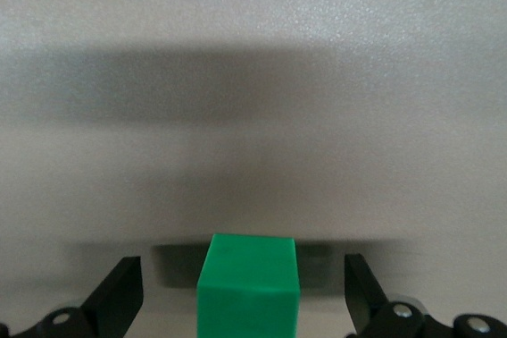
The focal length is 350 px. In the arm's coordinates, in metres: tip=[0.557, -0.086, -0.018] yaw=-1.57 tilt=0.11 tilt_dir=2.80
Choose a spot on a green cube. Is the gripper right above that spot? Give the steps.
Green cube: at (249, 285)
Spot straight below the gripper: (243, 261)
Gap right in the picture ≈ 0.006 m
Gap up in the picture ≈ 0.017 m (as if seen from straight overhead; perspective puts the point's pixel below the landing spot)
Picture right, in the arm's axes = (cos(yaw), sin(yaw)) = (cos(-1.57), sin(-1.57)) = (0.001, -1.000)
Picture up, in the arm's axes = (-sin(yaw), cos(yaw)) = (1.000, 0.001)
Move = gap right × picture right + gap up × picture up = 0.006 × (0.001, -1.000) + 0.017 × (1.000, 0.001) = (0.017, -0.006) m
Goal = tip + move = (0.557, -0.086) + (0.017, -0.006) = (0.574, -0.092) m
Length of the move = √(0.017² + (-0.006)²) = 0.018 m
Lined up (within 0.02 m)? 0.018 < 0.02, so yes
